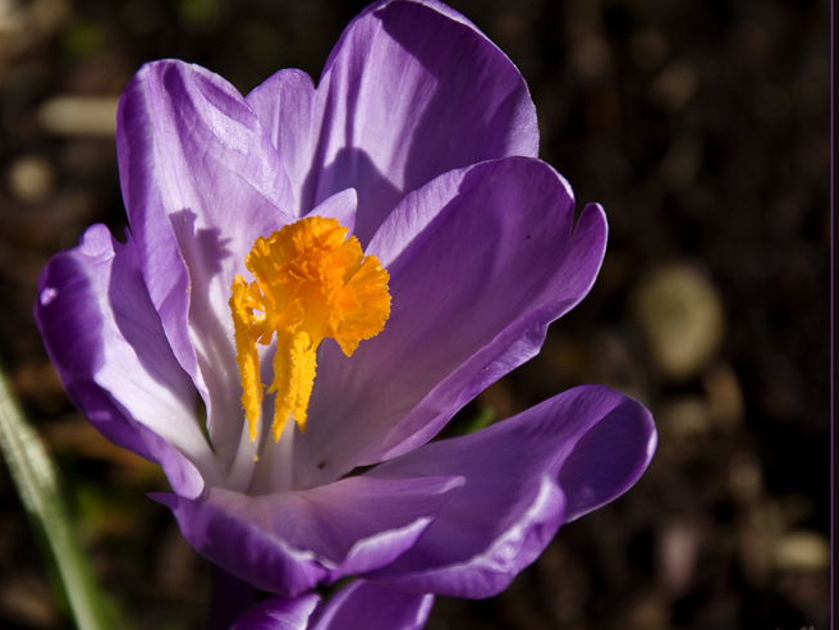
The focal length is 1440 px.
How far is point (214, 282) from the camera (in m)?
0.156
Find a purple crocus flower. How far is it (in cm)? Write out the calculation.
Pixel: (342, 315)
Opposite edges: (203, 69), (480, 597)
Span in pixels = sqrt((480 - 203)^2 + (597 - 69)^2) = 596 px
Physical span ≈ 6.2 cm
Distance from the camera = focal length * physical span / span in pixels = 1440 * 6.2 / 596 = 15.0 cm
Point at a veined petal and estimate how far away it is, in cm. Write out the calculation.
Pixel: (197, 214)
Opposite edges: (182, 64), (224, 460)
Span in pixels = sqrt((224 - 182)^2 + (460 - 64)^2) = 398 px
Physical span ≈ 4.1 cm
Distance from the camera = focal length * physical span / span in pixels = 1440 * 4.1 / 398 = 14.8 cm
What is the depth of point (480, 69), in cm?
15.4
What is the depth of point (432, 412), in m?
0.150
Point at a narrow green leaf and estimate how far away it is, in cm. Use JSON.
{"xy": [19, 443], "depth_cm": 16.9}
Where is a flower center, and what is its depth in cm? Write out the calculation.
Pixel: (303, 309)
Opposite edges: (252, 439), (342, 227)
Span in pixels = sqrt((342 - 252)^2 + (439 - 227)^2) = 230 px
Physical span ≈ 2.4 cm
Distance from the camera = focal length * physical span / span in pixels = 1440 * 2.4 / 230 = 15.0 cm
